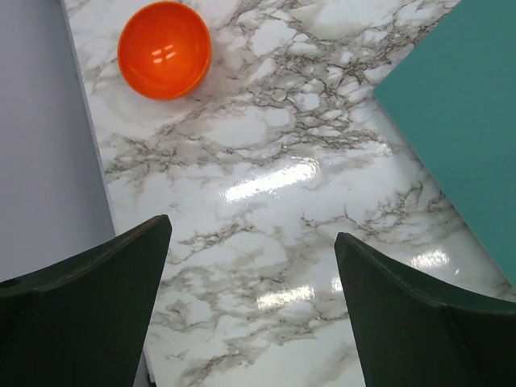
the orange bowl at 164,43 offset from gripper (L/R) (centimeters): left 11.5
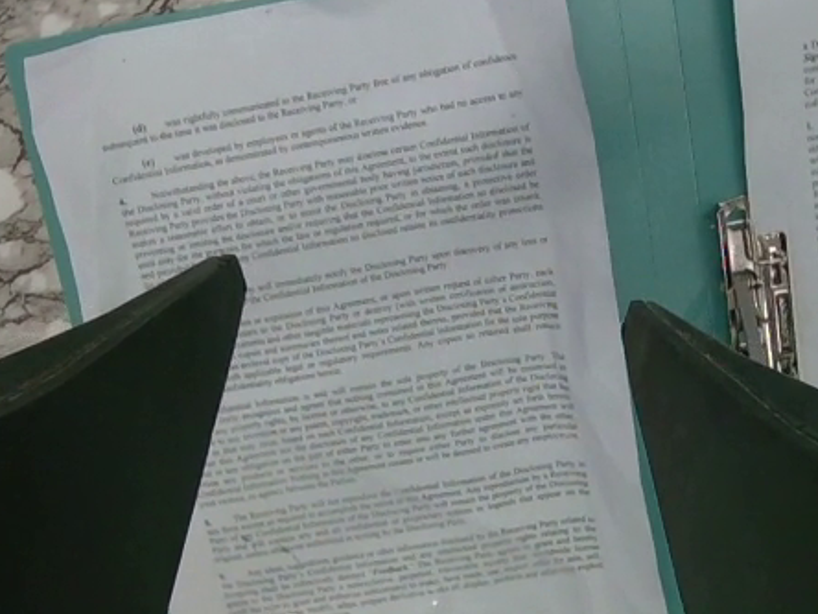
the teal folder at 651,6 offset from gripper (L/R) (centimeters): right 8.1
